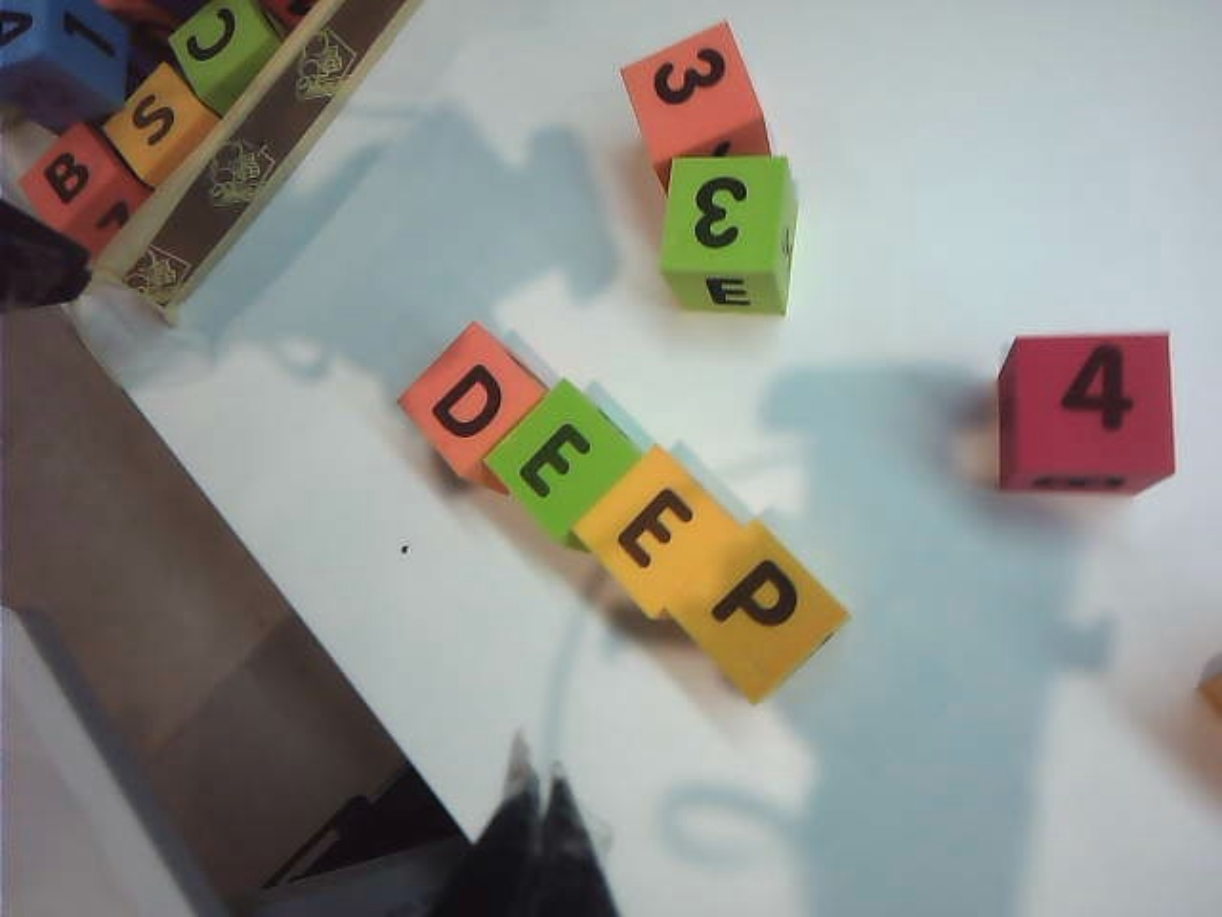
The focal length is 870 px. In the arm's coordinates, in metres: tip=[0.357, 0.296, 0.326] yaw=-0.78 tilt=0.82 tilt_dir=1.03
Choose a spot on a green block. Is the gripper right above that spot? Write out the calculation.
Green block: at (732, 205)
Spot straight below the gripper: (778, 703)
Offset right in the picture ≈ -0.010 m
Offset up in the picture ≈ 0.202 m
Picture right, in the arm's axes = (cos(yaw), sin(yaw)) = (cos(-0.78), sin(-0.78)) = (0.711, -0.703)
Picture up, in the arm's axes = (-sin(yaw), cos(yaw)) = (0.703, 0.711)
Move = offset right × picture right + offset up × picture up = -0.010 × (0.711, -0.703) + 0.202 × (0.703, 0.711) = (0.135, 0.151) m
Target = tip + move = (0.357, 0.296) + (0.135, 0.151) = (0.492, 0.447) m
Distance to move = √(0.135² + 0.151²) = 0.203 m
Lined up (within 0.02 m)? 0.203 ≥ 0.02, so no
